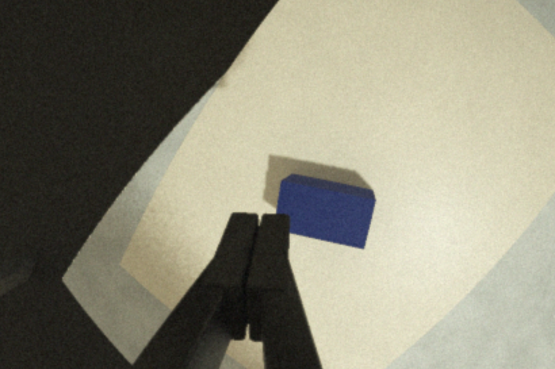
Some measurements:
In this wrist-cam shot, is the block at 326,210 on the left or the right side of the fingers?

right

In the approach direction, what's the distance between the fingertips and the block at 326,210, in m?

0.128 meters

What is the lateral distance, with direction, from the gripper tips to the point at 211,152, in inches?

left 2.6 inches

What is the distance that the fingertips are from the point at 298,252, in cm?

19.9 centimeters

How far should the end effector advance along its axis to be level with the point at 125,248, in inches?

7.8 inches

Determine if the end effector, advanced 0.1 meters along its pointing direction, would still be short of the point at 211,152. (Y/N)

Y

